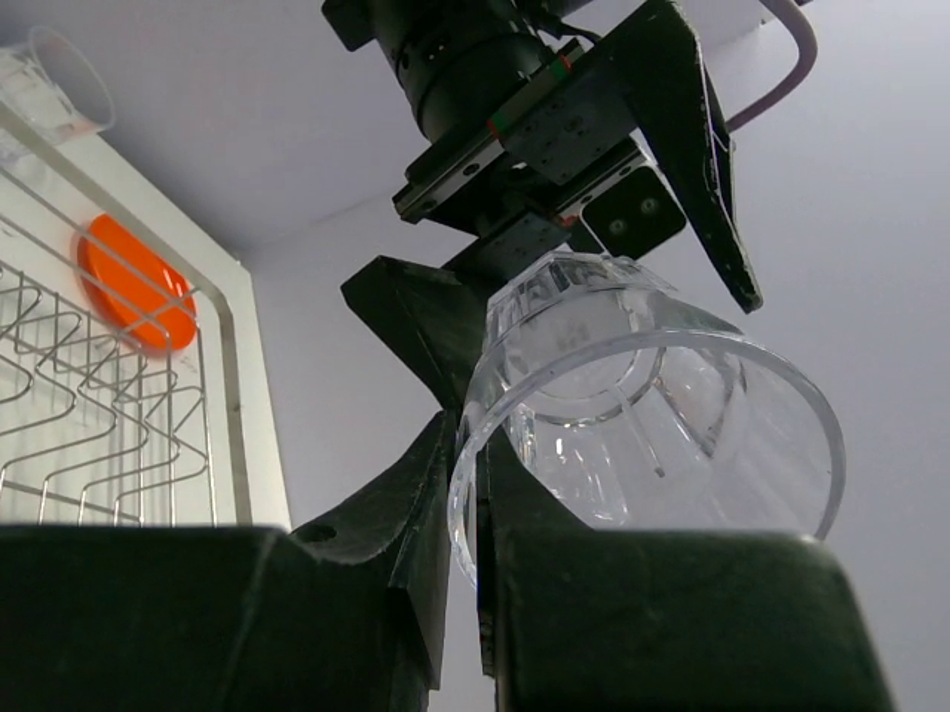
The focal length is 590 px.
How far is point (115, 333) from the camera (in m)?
0.542
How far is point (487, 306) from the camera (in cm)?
25.0
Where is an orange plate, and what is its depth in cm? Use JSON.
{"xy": [116, 289], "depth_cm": 56.4}
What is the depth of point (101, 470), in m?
0.469
